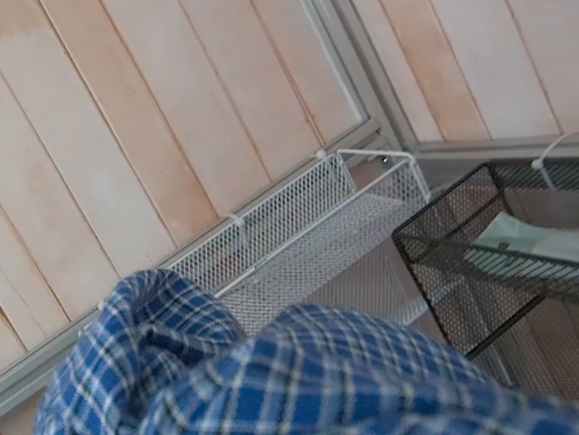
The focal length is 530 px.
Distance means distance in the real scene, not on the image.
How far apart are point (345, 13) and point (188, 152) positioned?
0.222 meters

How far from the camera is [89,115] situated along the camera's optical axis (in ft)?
1.651

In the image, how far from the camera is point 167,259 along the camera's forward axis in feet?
1.785

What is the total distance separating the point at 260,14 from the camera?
569 millimetres

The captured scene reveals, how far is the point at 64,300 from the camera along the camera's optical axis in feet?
1.663

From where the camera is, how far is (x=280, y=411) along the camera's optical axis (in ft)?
0.238

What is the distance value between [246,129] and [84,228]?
19.8cm

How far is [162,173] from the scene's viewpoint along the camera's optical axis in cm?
53.8

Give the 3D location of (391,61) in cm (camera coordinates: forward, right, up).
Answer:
(60.2, 10.1, 15.8)

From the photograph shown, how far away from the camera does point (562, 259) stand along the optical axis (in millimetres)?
383

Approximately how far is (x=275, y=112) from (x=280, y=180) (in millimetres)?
70

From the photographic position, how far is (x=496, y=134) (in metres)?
0.551

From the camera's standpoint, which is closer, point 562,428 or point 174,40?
point 562,428

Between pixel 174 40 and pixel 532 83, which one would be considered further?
pixel 174 40

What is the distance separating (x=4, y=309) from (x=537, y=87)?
1.687ft

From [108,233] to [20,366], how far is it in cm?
14.9

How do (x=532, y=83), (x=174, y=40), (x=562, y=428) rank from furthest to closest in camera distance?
(x=174, y=40) > (x=532, y=83) > (x=562, y=428)

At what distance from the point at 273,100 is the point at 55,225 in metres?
0.263

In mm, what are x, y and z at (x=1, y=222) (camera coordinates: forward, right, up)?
(476, -285, -6)

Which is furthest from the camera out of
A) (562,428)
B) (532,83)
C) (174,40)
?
(174,40)

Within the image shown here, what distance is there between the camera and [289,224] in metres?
0.580

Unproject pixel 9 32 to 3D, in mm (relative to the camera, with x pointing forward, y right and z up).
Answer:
(466, -273, 170)
